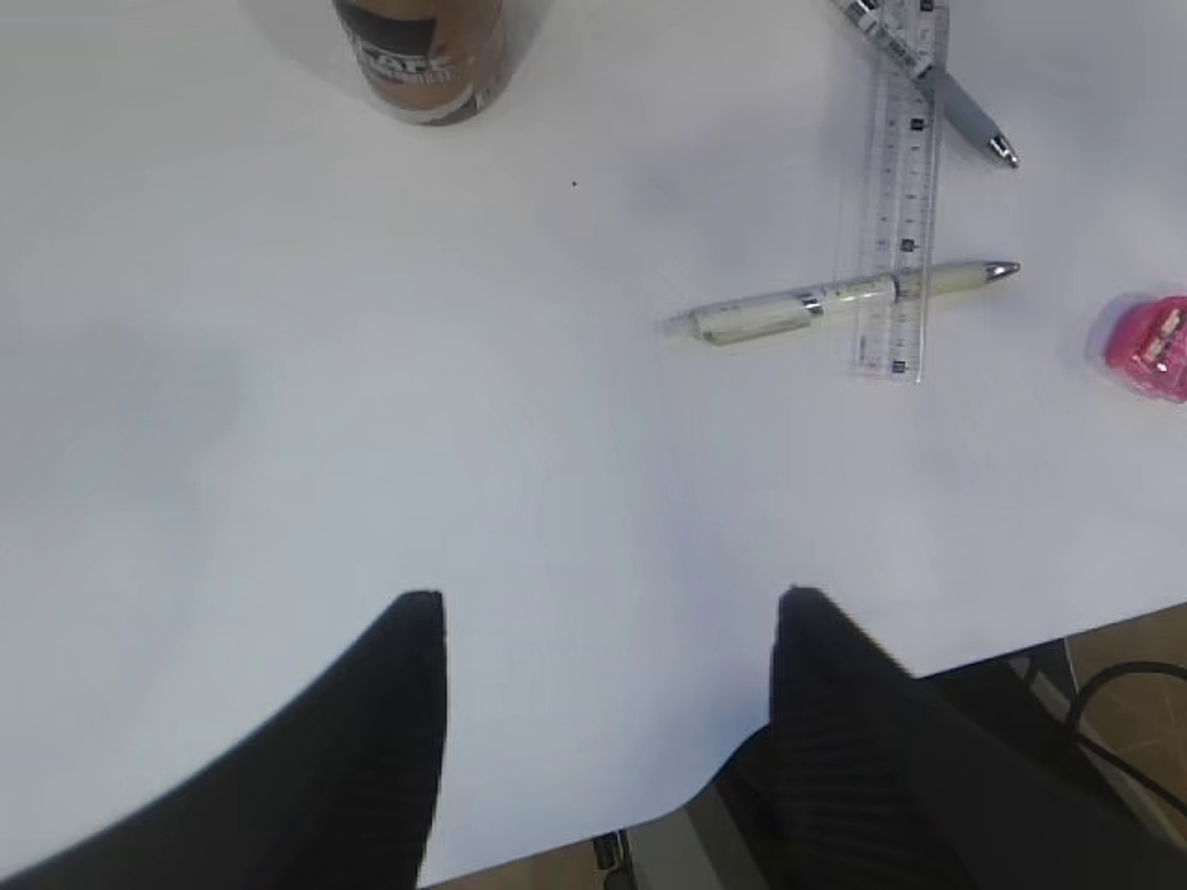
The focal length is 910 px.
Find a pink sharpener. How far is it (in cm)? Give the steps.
Position in the image: (1147, 343)
Edges: (1146, 303), (1146, 395)
Span in the image = 395 − 303 = 92 px
Actual span ≈ 3.8 cm
Depth = focal length × actual span / span in the image = 910 × 3.8 / 92 = 37.6 cm
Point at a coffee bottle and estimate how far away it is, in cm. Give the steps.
Position in the image: (431, 54)
Edges: (358, 62), (501, 62)
Span in the image = 501 − 358 = 143 px
Actual span ≈ 5.1 cm
Depth = focal length × actual span / span in the image = 910 × 5.1 / 143 = 32.5 cm
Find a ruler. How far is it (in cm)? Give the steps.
Position in the image: (909, 28)
Edges: (866, 189), (935, 191)
Span in the image = √((935 − 866)² + (191 − 189)²) = 69 px
Actual span ≈ 2.8 cm
Depth = focal length × actual span / span in the image = 910 × 2.8 / 69 = 36.9 cm
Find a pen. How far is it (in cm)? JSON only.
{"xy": [974, 125], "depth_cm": 38.0}
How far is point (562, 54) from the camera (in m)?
0.377
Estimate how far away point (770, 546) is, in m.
0.372
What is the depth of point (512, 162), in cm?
37.3
